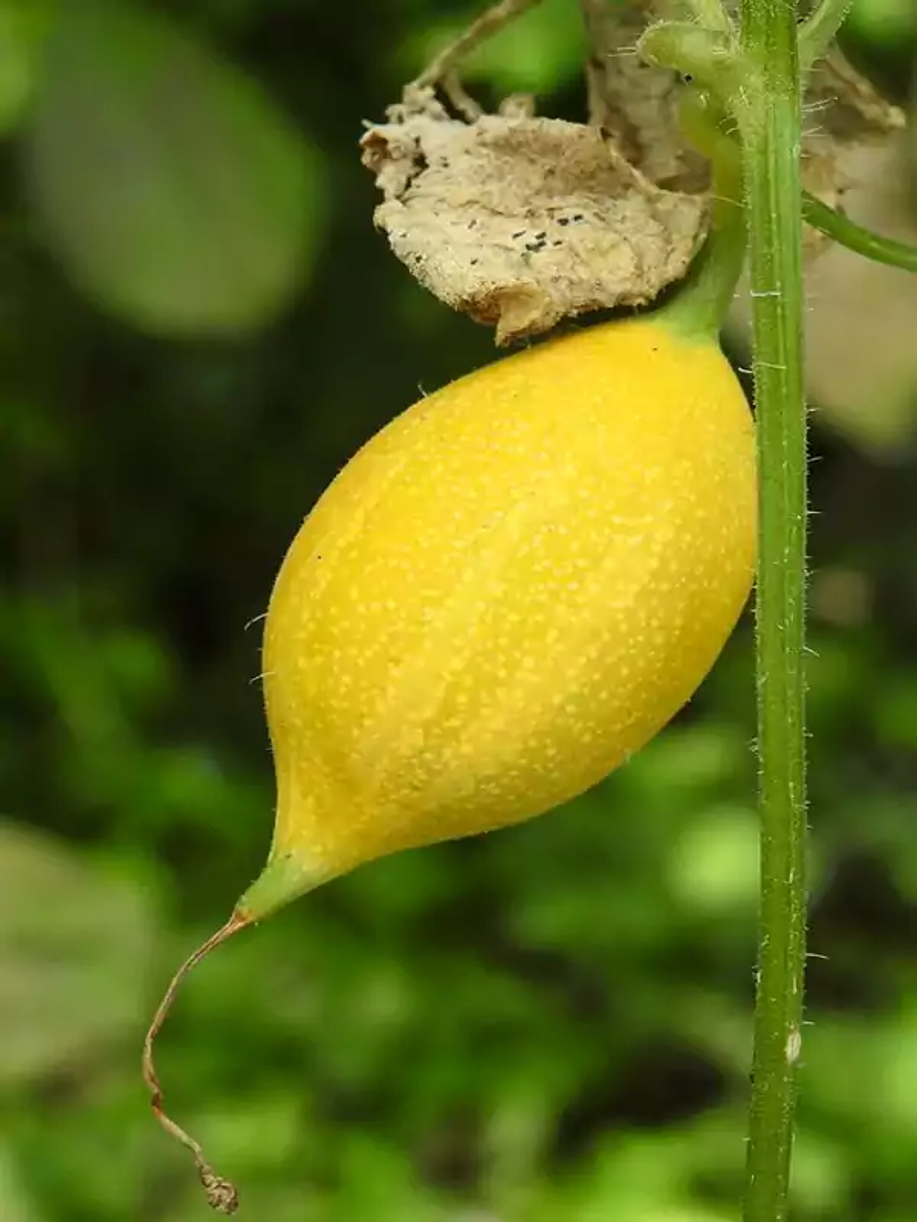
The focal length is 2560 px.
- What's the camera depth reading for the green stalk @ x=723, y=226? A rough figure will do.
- ~192 mm
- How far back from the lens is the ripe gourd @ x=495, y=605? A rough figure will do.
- ~179 mm
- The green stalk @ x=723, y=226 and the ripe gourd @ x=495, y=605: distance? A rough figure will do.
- ~36 mm
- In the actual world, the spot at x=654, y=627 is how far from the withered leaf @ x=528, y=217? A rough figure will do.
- ~33 mm
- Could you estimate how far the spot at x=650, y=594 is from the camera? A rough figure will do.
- ~180 mm
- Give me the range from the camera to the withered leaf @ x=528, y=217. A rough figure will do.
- ~191 mm
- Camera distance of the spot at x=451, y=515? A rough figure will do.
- ~180 mm
